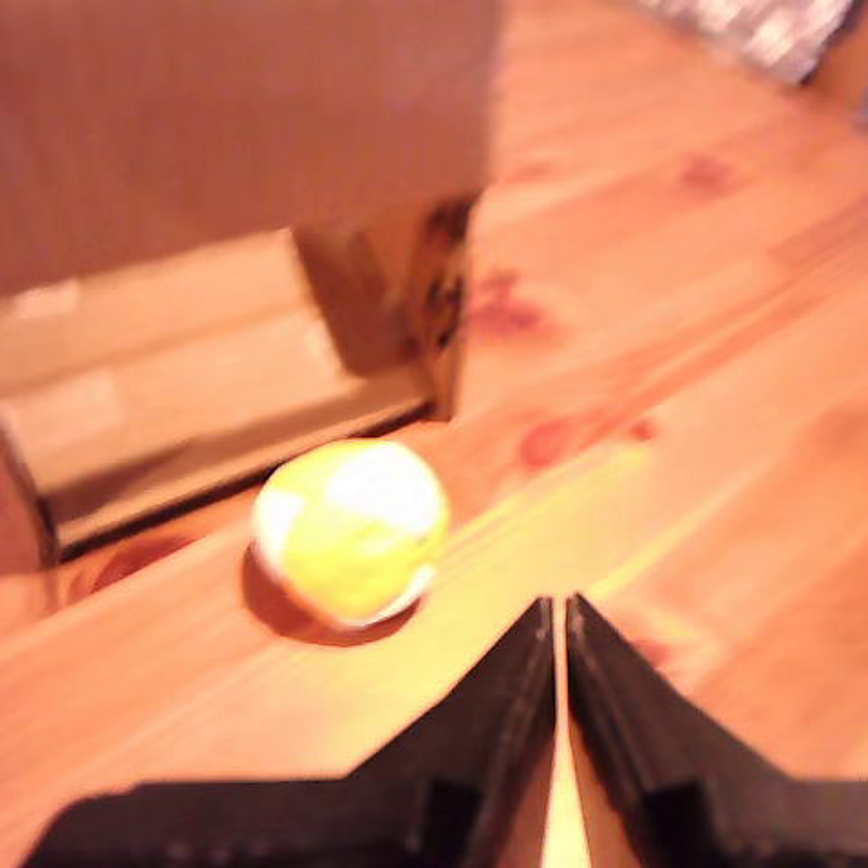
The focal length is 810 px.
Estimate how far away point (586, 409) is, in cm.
33.5
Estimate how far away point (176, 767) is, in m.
0.22
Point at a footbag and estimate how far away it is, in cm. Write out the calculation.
Pixel: (353, 532)
Edges: (287, 591), (425, 461)
Size in pixels = sqrt((425 - 287)**2 + (591 - 461)**2) = 190 px
Real size ~ 5.3 cm
Depth = focal length * real size / size in pixels = 810 * 5.3 / 190 = 22.6 cm
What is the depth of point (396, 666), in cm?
24.8
